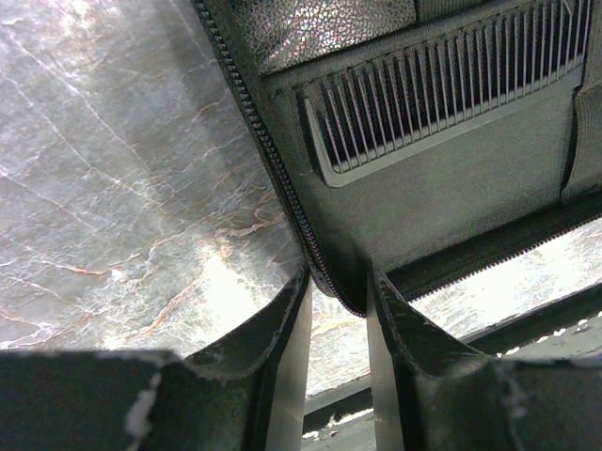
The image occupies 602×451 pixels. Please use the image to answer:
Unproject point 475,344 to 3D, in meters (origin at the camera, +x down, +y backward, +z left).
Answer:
(0.066, -0.216, -0.097)

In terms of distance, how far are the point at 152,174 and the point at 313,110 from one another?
47 mm

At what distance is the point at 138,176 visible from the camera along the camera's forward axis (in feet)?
0.37

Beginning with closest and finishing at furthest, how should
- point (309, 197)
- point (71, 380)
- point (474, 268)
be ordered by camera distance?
point (71, 380) < point (309, 197) < point (474, 268)

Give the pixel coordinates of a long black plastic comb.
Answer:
[447,94]

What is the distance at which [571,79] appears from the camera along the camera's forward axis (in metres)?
0.11

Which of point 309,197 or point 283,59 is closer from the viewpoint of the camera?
point 283,59

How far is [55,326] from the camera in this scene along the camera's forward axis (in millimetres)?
137

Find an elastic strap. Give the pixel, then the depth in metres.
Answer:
(597,103), 0.121 metres

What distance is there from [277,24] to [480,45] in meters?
0.05

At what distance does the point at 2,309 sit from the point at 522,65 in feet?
0.54

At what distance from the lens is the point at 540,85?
112 mm

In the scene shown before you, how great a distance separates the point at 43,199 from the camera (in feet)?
0.37

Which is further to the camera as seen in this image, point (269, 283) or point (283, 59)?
point (269, 283)

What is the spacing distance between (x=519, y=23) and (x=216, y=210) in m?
0.10

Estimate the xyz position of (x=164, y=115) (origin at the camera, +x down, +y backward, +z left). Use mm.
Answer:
(-28, -106, 34)

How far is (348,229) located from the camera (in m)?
0.13

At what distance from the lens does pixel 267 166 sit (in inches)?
4.21

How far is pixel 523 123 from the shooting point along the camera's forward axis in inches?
4.82
